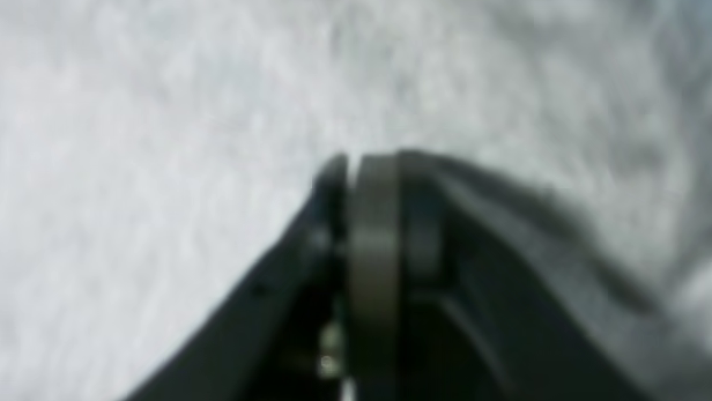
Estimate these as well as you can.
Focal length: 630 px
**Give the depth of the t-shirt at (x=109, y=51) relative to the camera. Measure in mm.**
approx. 146 mm

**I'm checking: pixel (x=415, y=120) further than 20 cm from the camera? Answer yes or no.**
no

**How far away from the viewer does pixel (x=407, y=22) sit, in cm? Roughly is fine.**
approx. 12 cm

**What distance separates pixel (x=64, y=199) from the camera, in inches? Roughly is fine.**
approx. 6 in

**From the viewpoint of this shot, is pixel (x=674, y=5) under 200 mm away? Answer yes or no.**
yes

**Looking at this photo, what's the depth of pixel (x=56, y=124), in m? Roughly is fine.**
approx. 0.15 m

